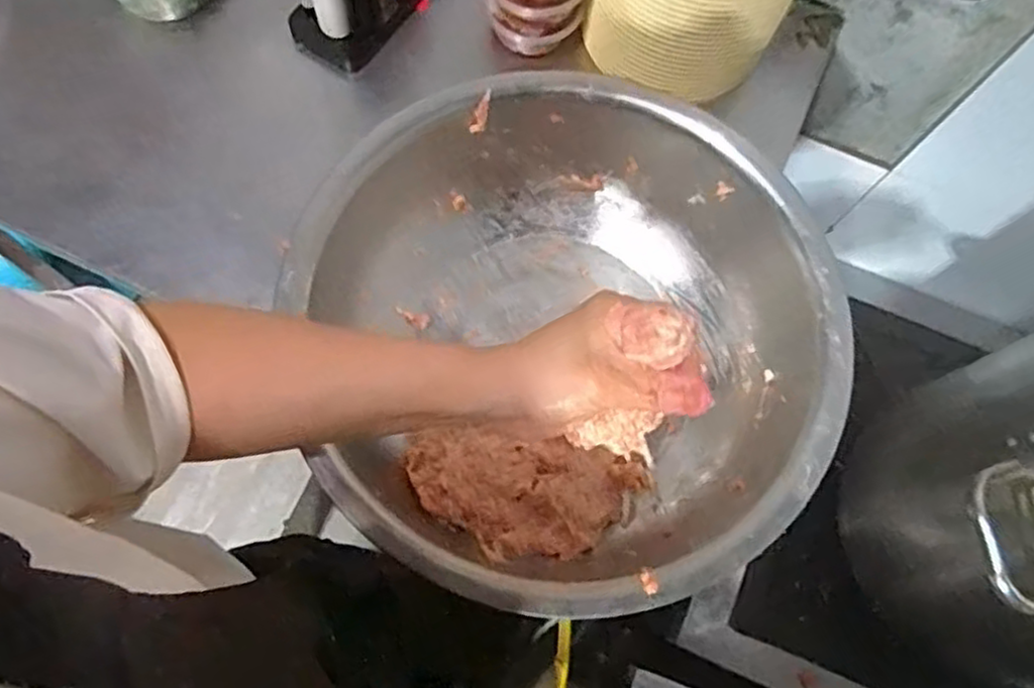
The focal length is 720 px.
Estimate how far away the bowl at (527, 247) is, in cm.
52.8
